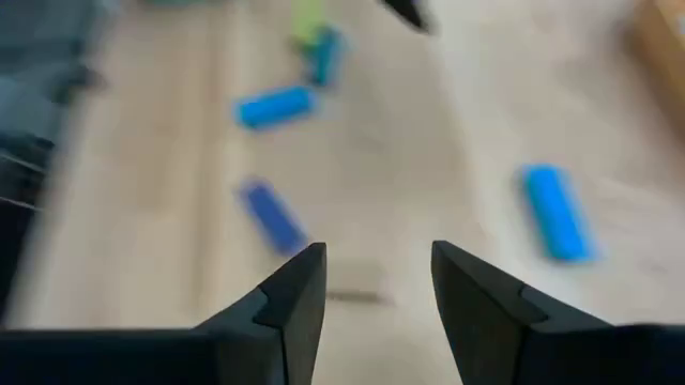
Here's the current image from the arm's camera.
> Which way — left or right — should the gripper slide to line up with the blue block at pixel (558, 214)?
right
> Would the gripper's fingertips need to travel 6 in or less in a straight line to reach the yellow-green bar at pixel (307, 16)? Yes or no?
No.
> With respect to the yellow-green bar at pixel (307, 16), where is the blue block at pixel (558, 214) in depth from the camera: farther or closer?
closer
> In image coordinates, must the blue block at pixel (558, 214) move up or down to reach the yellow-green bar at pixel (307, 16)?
up
